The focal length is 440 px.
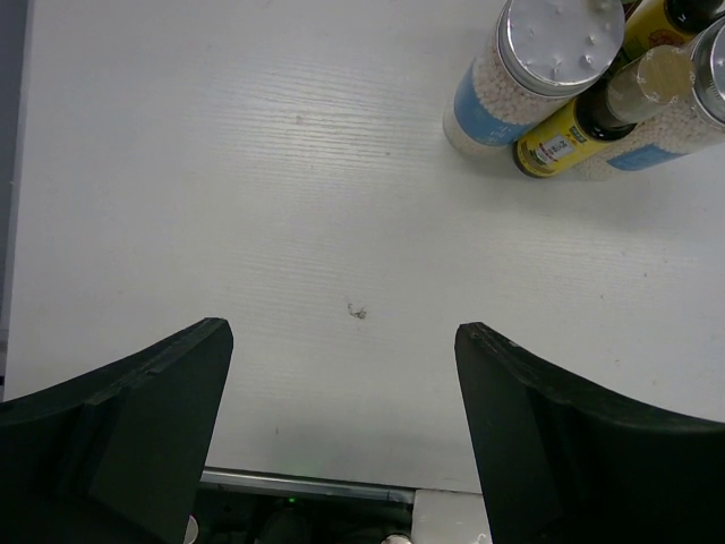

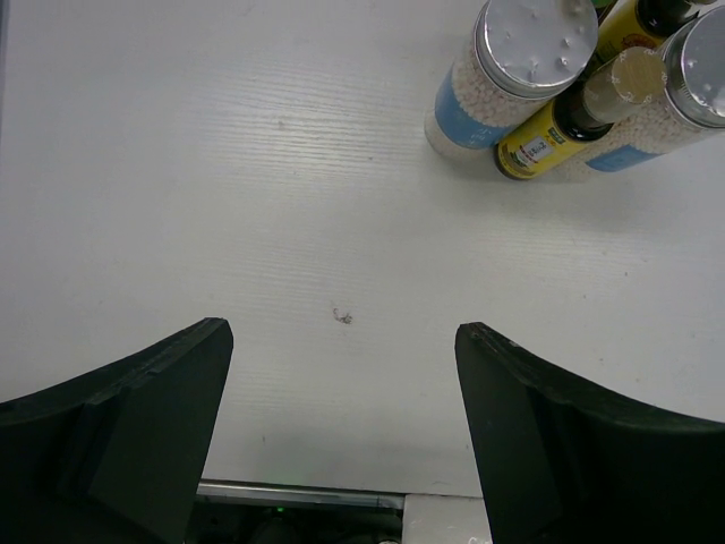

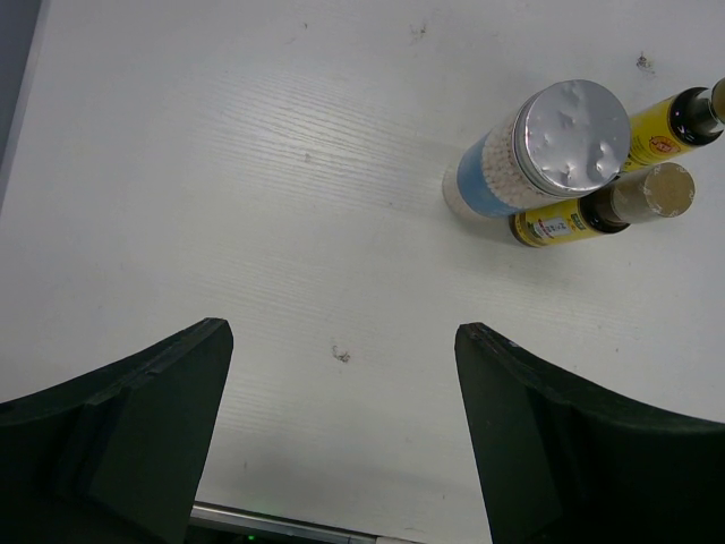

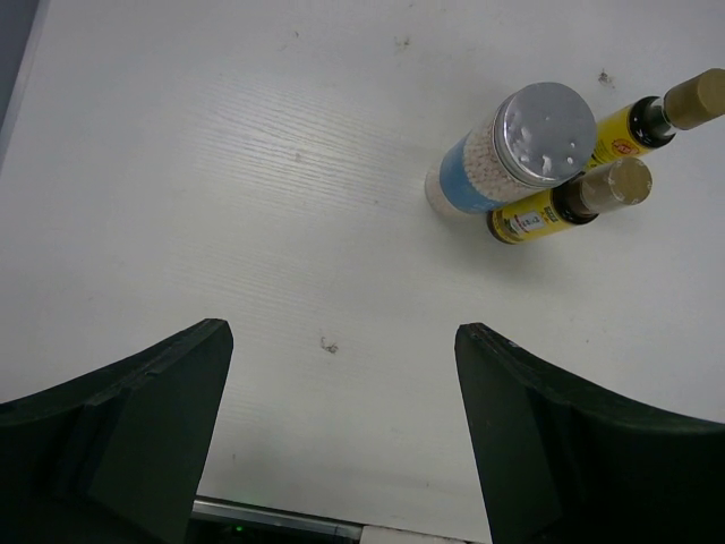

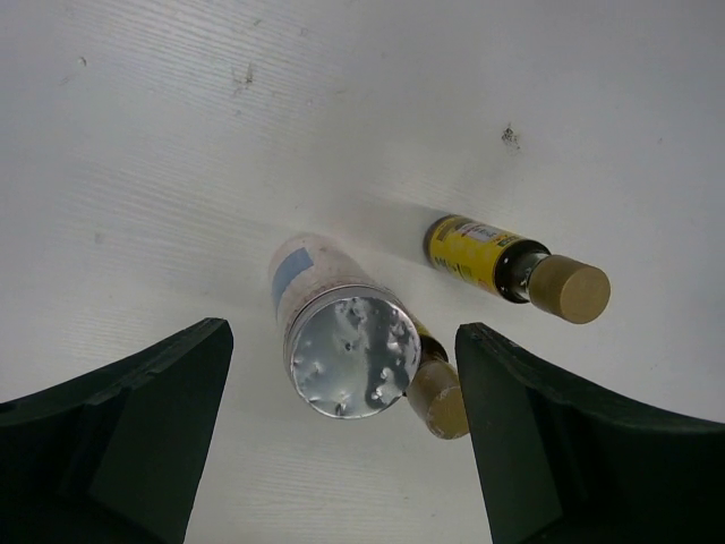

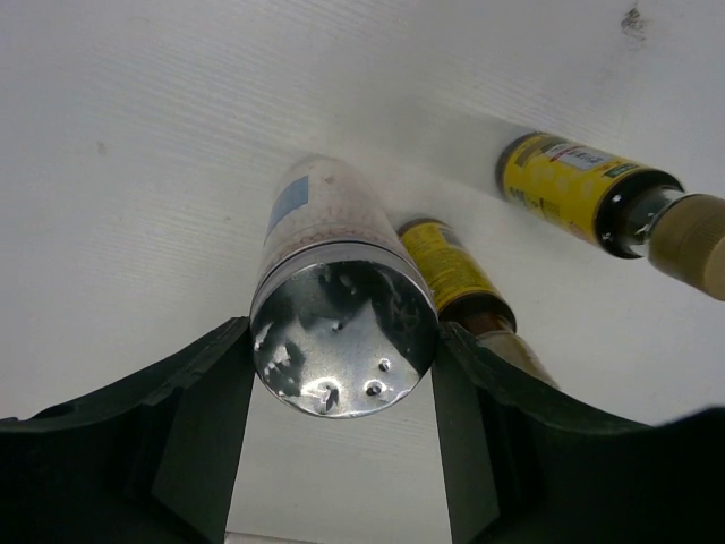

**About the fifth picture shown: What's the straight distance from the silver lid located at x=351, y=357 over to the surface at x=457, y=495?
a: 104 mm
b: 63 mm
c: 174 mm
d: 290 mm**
d

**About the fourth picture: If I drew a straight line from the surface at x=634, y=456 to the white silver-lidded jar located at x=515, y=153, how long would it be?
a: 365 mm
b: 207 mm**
b

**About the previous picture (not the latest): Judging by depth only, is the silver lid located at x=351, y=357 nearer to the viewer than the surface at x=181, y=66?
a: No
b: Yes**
b

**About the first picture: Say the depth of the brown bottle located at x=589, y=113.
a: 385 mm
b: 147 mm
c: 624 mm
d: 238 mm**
d

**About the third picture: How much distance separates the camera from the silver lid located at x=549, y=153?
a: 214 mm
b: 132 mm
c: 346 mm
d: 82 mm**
a

